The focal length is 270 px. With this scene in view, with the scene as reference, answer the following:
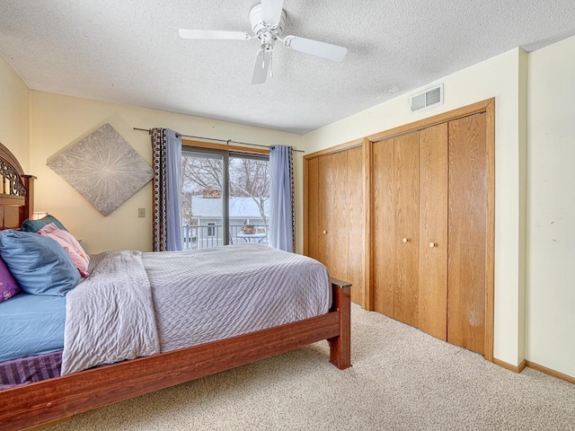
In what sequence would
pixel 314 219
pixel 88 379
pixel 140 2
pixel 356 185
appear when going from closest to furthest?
1. pixel 88 379
2. pixel 140 2
3. pixel 356 185
4. pixel 314 219

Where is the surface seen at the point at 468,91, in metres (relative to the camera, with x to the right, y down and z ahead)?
(1.55, -1.07, 2.31)

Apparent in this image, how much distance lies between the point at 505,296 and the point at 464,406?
3.00 feet

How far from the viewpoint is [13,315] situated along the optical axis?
1205 mm

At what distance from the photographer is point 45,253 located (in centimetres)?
140

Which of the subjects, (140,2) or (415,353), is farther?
(415,353)

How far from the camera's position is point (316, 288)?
6.61 ft

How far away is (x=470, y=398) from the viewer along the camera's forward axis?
171 cm

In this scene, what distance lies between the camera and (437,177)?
2551 mm

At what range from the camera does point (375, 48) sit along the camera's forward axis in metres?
2.04

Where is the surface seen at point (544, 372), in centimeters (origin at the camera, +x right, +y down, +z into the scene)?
(188, 115, 197)

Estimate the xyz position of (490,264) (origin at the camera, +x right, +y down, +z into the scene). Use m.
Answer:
(1.61, 0.39, 2.14)

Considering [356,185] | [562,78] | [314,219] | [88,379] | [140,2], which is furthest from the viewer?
[314,219]

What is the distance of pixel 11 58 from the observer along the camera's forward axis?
7.05 feet

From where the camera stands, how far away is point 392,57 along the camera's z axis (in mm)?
2158

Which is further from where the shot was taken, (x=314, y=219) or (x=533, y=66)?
(x=314, y=219)

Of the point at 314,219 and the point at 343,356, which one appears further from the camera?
the point at 314,219

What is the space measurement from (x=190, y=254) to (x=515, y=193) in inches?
106

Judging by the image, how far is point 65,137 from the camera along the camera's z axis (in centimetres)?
286

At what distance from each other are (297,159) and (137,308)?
3.45 meters

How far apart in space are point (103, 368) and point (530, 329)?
112 inches

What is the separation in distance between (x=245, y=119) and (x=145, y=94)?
1.27 m

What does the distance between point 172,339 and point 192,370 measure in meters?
0.23
